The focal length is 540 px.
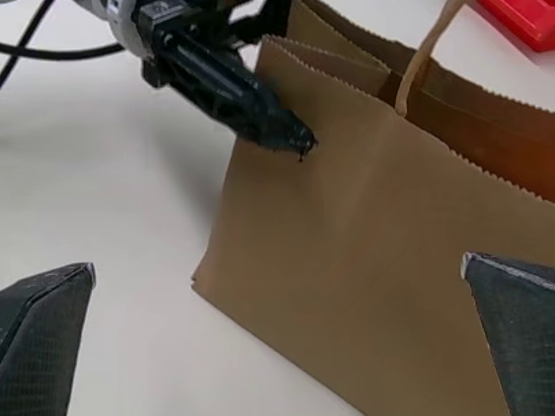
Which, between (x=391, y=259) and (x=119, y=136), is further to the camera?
(x=119, y=136)

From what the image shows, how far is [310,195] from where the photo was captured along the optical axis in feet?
0.716

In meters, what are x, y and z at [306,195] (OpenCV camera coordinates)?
(0.011, -0.005, 0.220)

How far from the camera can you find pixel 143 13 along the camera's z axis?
0.216 metres

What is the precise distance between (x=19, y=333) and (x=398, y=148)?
0.148 meters

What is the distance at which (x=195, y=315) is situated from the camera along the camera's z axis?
287 millimetres

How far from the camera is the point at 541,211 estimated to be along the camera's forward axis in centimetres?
16.9

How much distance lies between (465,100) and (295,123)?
86mm

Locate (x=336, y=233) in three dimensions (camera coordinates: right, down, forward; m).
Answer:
(0.023, 0.010, 0.220)

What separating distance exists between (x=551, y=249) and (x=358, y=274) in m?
0.075

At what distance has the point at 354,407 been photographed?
26.7 centimetres

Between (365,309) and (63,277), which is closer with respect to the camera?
(63,277)

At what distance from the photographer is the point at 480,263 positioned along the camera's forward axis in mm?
101

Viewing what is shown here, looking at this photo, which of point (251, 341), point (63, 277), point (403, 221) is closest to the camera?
point (63, 277)

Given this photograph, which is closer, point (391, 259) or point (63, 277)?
point (63, 277)

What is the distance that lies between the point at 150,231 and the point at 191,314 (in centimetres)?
5.8

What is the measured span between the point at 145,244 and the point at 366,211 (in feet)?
0.490

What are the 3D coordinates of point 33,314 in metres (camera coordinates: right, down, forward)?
(-0.034, 0.015, 0.072)

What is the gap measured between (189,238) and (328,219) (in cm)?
12.0

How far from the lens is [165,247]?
0.309 metres

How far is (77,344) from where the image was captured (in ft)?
0.298

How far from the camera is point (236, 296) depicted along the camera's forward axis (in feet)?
0.890

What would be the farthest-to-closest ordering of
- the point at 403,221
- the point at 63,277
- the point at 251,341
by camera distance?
the point at 251,341, the point at 403,221, the point at 63,277
